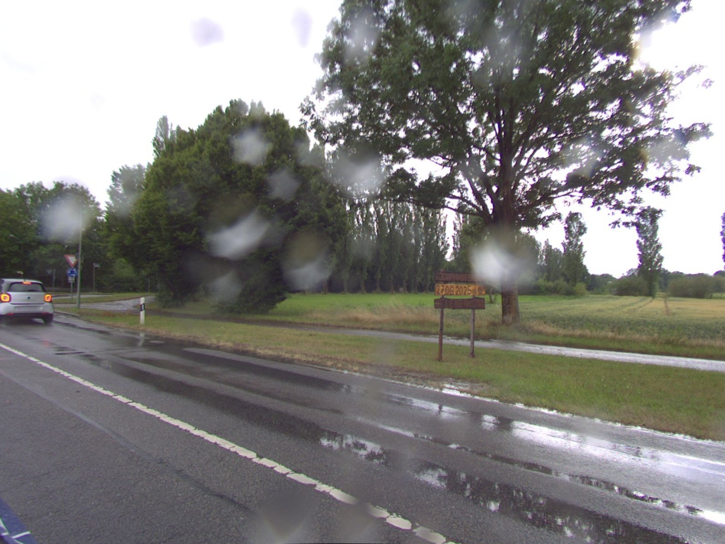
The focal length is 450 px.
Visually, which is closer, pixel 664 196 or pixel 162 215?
pixel 664 196

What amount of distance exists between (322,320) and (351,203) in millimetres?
5049

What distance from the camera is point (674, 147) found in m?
12.3

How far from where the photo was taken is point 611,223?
1644 centimetres

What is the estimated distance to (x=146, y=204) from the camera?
23.1 m

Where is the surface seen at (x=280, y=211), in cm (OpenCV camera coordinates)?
(-390, -276, 2129)

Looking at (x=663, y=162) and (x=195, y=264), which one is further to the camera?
(x=195, y=264)

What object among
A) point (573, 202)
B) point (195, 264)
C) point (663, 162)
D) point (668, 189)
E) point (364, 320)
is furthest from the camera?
point (195, 264)

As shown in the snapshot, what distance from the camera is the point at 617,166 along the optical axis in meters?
12.7

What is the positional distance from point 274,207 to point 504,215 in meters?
9.95

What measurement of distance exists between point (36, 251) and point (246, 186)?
53354mm

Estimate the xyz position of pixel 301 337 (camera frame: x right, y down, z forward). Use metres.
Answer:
(-1.74, 1.79, 12.62)

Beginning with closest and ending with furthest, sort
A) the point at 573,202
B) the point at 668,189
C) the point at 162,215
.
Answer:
the point at 668,189, the point at 573,202, the point at 162,215

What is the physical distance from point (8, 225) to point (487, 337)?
61.2m

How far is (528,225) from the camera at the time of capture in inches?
580

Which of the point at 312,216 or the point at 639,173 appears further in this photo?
the point at 312,216

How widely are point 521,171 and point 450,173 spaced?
4.49 metres

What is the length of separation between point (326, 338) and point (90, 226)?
199 feet

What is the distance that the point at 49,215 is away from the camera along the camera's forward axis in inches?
2222

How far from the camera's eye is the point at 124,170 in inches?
1017

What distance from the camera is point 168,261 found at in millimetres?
23839

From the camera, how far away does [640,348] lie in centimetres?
1198

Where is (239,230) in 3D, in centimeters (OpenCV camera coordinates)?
(-570, -182, 2059)
